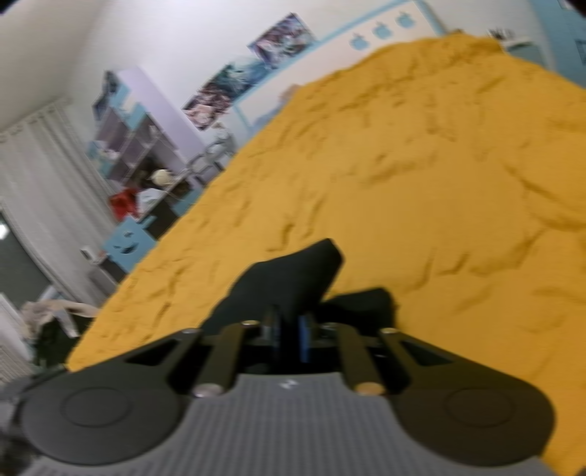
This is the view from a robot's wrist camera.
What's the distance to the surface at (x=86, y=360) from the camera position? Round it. 60 centimeters.
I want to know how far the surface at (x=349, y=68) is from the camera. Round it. 116 centimeters.
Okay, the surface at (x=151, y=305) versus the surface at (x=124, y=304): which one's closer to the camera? The surface at (x=151, y=305).
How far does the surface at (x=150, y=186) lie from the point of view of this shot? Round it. 249 centimeters.
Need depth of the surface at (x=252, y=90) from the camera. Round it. 176 centimeters.
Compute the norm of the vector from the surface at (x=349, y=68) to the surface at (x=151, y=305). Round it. 136 centimeters.
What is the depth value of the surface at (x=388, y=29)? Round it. 116 centimeters.
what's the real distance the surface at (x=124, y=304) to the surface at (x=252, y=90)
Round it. 169 centimeters.
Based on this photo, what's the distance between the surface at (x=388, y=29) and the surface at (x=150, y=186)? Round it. 249 centimeters.
